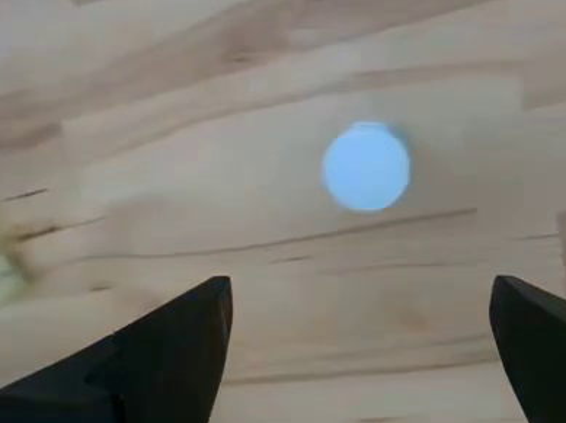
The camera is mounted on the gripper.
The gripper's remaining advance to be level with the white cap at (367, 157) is 1.8 inches.
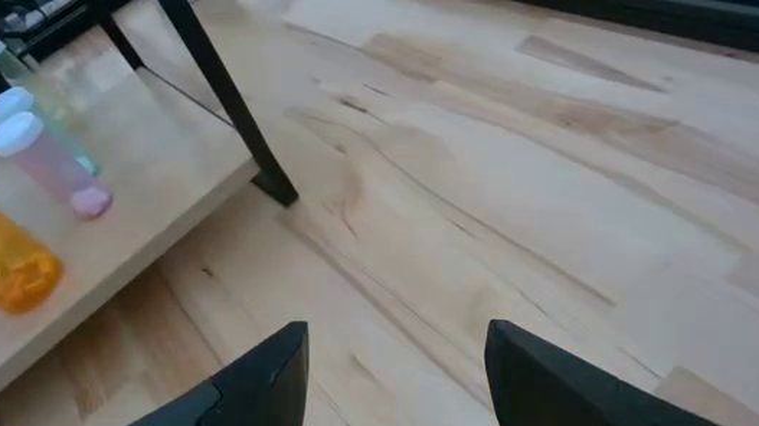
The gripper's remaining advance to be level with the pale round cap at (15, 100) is 7.0 inches.
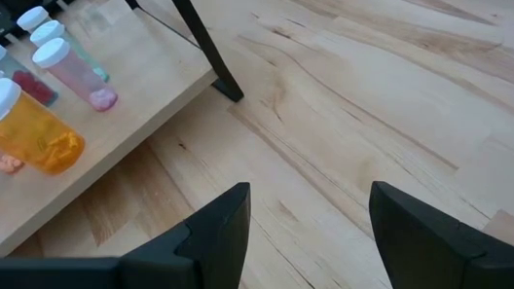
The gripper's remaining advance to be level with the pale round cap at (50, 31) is 7.0 inches.
